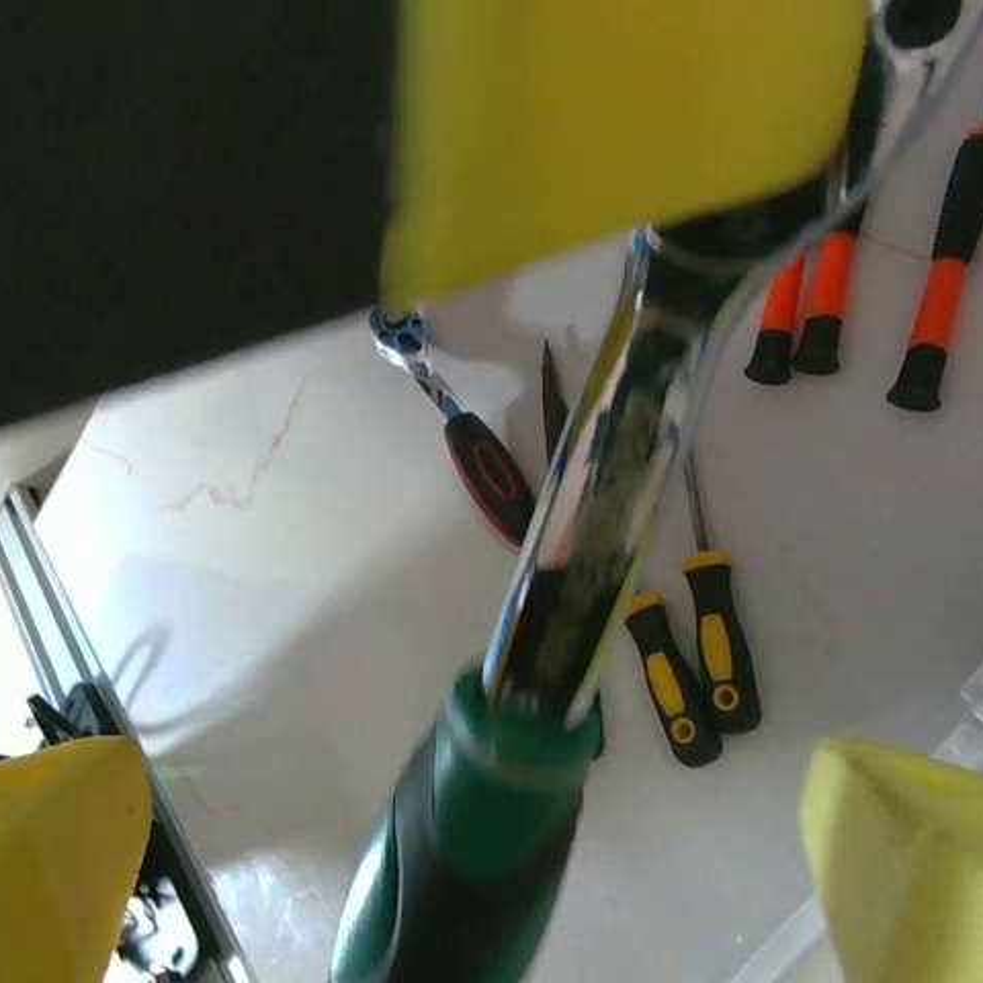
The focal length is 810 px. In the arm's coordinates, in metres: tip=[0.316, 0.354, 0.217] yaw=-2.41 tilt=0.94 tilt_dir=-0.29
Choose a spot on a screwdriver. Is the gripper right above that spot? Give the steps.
Screwdriver: at (971, 185)
Going straight down, the gripper lands at: (476, 779)
Gap right in the image ≈ 0.061 m
Gap up in the image ≈ 0.175 m
Image right, in the arm's axes = (cos(yaw), sin(yaw)) = (cos(-2.41), sin(-2.41)) = (-0.744, -0.668)
Image up, in the arm's axes = (-sin(yaw), cos(yaw)) = (0.668, -0.744)
Move = gap right * image right + gap up * image up = 0.061 * (-0.744, -0.668) + 0.175 * (0.668, -0.744) = (0.072, -0.171) m
Goal = tip + move = (0.316, 0.354) + (0.072, -0.171) = (0.388, 0.183) m
Distance to move = sqrt(0.072^2 + (-0.171)^2) = 0.186 m
Lined up (within 0.02 m)? 0.186 >= 0.02, so no
